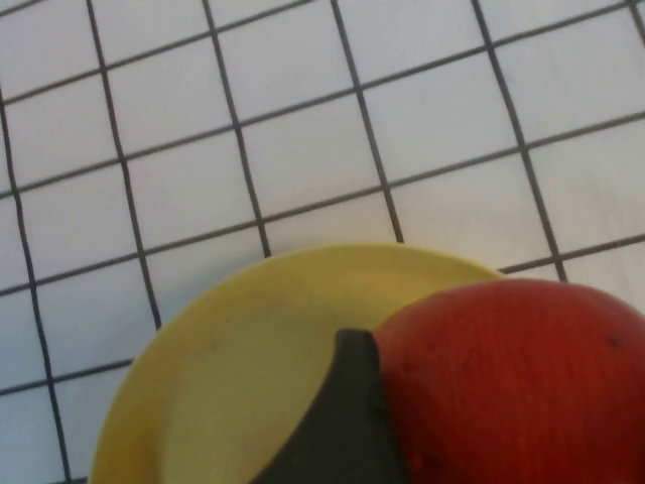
Figure out the depth difference between point (x=50, y=79) and the closer point (x=118, y=421)
[1] 3.0 cm
[2] 4.4 cm
[3] 2.0 cm
[4] 1.3 cm
=> [2]
If I'm looking through this camera, how far away is point (x=308, y=337)?
[1] 12.8 cm
[2] 21.5 cm
=> [2]
What is the Euclidean distance between point (x=594, y=94) and point (x=330, y=169)?
[1] 17.0 cm
[2] 9.3 cm
=> [2]
Where along the depth axis is point (x=330, y=169), counting from the camera?
[1] 55.8 cm
[2] 14.2 cm
[3] 22.4 cm
[4] 35.3 cm
=> [3]
Give me the depth of point (x=594, y=94).
[1] 20.7 cm
[2] 8.1 cm
[3] 13.0 cm
=> [1]
What's the depth of point (x=264, y=343) in this frame?
[1] 21.8 cm
[2] 72.9 cm
[3] 39.8 cm
=> [1]
